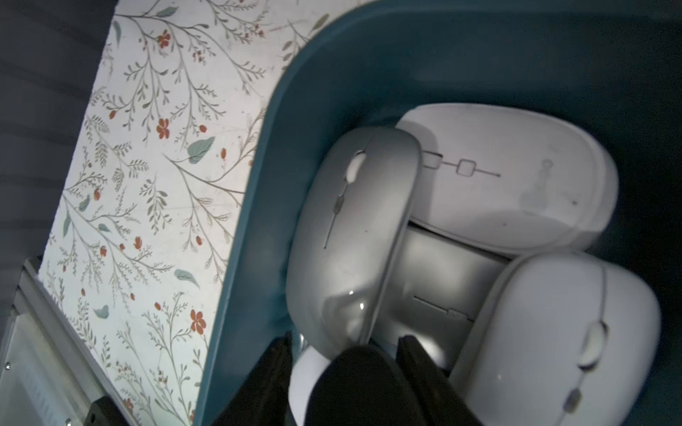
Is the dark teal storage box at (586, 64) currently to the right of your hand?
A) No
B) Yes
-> B) Yes
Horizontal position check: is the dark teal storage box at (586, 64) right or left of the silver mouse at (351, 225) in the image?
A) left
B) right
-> B) right
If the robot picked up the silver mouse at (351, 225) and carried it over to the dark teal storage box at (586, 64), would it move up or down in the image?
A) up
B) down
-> A) up
